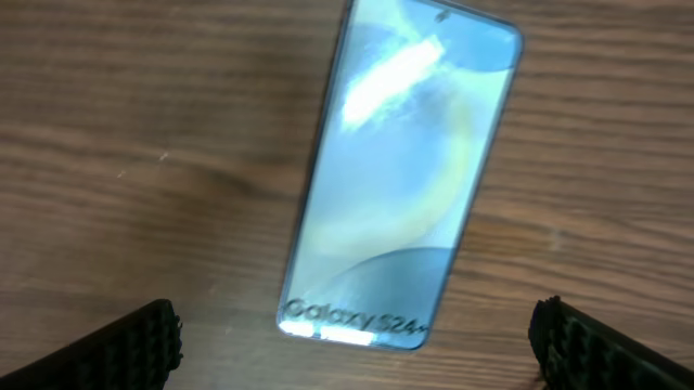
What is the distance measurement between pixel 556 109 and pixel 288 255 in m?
0.14

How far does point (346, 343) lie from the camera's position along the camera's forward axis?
18.1 cm

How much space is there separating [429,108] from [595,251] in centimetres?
12.2

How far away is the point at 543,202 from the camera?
0.17 meters

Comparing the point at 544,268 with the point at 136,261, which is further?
the point at 544,268

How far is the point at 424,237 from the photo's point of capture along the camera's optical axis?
16.3 cm

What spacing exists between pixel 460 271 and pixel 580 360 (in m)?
0.10

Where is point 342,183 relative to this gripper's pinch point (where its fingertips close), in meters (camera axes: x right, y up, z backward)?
(-0.002, 0.039, -0.059)

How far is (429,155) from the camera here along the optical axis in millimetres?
155

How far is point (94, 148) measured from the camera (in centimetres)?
14.7

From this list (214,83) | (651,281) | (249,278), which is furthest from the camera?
(651,281)

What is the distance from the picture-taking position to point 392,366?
187 mm

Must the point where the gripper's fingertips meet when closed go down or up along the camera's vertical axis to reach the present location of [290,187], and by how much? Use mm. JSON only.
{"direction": "up", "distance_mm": 37}

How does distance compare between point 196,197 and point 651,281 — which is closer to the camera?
point 196,197

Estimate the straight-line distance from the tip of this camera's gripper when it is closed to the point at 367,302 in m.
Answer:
0.07

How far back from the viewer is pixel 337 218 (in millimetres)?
157

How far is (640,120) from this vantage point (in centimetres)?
17.1

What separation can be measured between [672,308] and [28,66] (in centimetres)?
33.7

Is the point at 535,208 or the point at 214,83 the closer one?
the point at 214,83

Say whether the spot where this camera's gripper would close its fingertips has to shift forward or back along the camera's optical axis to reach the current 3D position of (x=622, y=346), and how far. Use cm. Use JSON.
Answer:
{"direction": "back", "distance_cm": 2.8}

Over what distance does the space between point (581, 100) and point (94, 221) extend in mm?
229

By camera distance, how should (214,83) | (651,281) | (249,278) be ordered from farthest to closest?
(651,281), (249,278), (214,83)

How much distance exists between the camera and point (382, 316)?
170mm

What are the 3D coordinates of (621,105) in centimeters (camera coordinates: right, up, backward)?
(13.2, 4.3, -16.8)

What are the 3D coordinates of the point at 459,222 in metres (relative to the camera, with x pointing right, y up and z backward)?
(0.052, -0.013, -0.164)

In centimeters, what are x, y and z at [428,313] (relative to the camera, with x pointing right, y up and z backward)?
(4.0, -5.8, -17.3)

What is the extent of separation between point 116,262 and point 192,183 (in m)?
0.05
